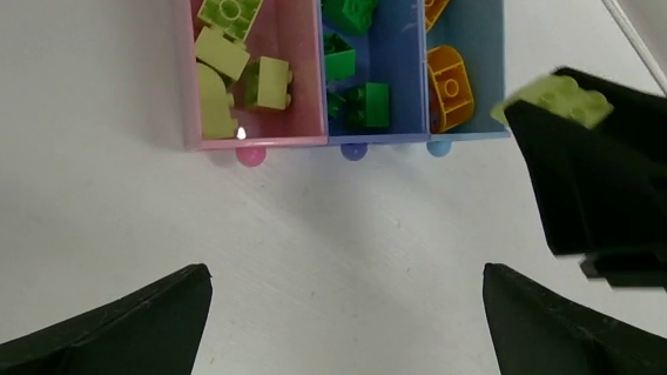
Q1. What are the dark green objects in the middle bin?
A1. They are toy building bricks.

Q2. distance from camera to the bins seen at 296,5? Say it as you would aloud.
A2. twenty-nine centimetres

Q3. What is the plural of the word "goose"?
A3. Geese

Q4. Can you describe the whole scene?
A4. Pink, blue and light blue bins sit side by side on a pale surface, holding yellow-green, green and orange toy bricks. Two dark gripper fingers reach in from the lower corners. On the right, a blurry black object appears with a yellow-green brick at its top.

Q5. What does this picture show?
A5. Toy building bricks are sorted by colour in pink and blue bins on a pale surface, with dark gripper parts in view.

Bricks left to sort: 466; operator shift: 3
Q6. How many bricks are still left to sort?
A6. 466 bricks

